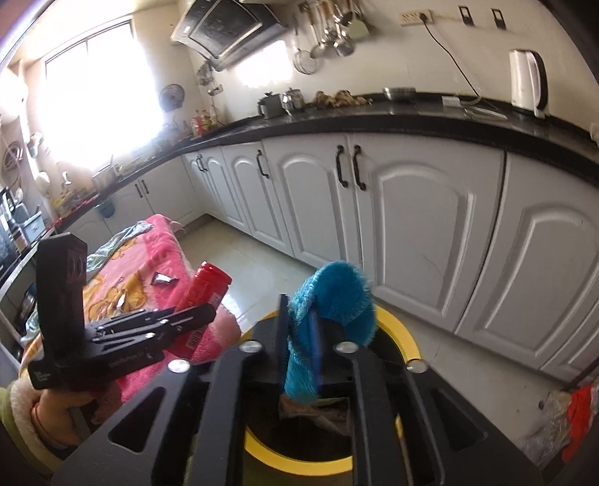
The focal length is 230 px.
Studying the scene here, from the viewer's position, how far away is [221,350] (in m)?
0.277

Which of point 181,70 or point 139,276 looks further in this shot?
point 181,70

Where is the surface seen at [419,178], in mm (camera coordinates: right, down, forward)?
(275, -152, 454)

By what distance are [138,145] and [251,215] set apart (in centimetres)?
161.5

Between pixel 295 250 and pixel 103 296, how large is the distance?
83.7cm

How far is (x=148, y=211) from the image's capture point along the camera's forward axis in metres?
1.578

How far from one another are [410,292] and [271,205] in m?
0.693

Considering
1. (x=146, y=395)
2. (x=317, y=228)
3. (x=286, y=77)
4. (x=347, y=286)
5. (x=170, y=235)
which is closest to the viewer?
(x=146, y=395)

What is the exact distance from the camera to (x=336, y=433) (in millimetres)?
325

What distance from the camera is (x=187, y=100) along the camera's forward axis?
187.1 centimetres

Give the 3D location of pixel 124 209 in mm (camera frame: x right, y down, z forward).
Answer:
(-1373, -285, 1423)

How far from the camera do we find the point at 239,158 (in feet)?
3.275

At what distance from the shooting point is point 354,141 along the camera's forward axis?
0.526m

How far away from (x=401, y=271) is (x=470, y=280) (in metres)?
0.228

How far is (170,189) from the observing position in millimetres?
1671

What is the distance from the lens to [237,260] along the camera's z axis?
141.0cm

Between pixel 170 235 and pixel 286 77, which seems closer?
pixel 170 235
